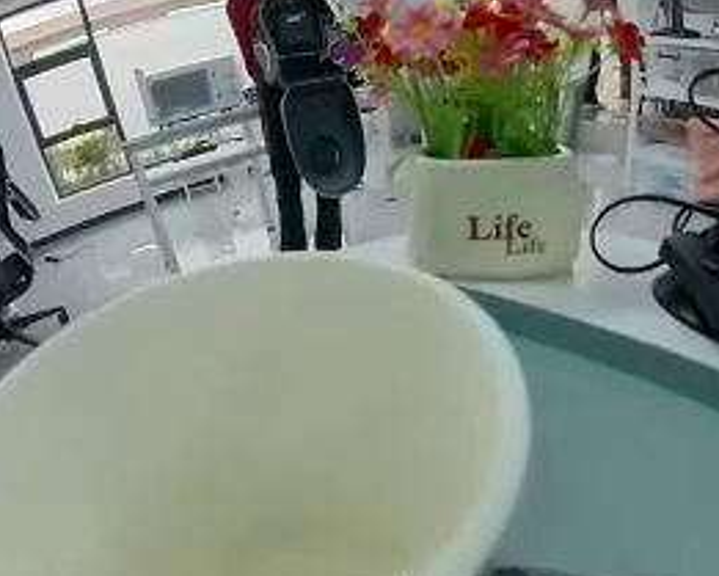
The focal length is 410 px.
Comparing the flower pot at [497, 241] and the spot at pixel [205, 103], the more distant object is the spot at pixel [205, 103].
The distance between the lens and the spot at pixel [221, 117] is 1.823 m.
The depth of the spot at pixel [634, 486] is 0.132 m.
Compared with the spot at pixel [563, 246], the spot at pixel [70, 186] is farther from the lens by 3.380 m.
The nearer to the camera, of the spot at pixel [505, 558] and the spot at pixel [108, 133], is the spot at pixel [505, 558].
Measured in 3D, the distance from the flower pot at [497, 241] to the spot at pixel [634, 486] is 0.169 m.
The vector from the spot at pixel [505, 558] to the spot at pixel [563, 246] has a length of 0.210 m.
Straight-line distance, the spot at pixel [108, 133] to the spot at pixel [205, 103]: 2.726 m.
